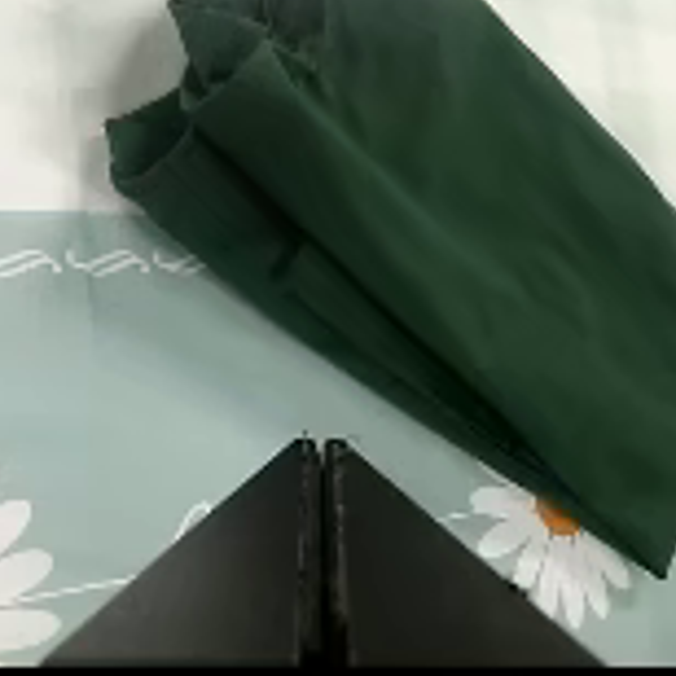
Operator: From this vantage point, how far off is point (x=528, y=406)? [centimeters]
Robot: Around 47.9 cm
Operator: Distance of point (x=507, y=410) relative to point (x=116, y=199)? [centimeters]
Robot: Around 19.4 cm
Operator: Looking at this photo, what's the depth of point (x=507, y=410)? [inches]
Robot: Around 18.4 in
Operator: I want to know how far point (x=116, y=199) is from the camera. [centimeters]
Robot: Around 39.1 cm
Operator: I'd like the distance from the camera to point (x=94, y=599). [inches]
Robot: Around 14.4 in
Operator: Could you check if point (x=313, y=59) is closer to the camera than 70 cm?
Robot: Yes
